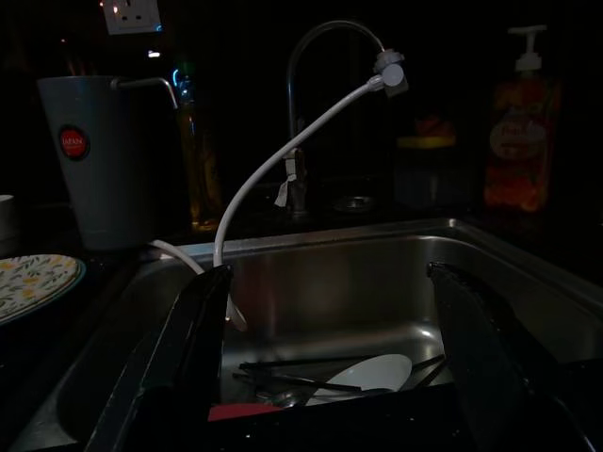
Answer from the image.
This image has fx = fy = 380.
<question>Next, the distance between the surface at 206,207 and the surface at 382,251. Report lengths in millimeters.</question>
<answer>300</answer>
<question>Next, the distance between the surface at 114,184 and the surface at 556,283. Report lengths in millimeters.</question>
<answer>582</answer>
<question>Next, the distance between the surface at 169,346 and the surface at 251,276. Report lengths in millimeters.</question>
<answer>550</answer>
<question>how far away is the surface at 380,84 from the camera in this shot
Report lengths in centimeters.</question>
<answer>51.5</answer>
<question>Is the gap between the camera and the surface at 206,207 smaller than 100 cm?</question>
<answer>Yes.</answer>
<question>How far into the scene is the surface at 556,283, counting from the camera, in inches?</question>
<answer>17.2</answer>
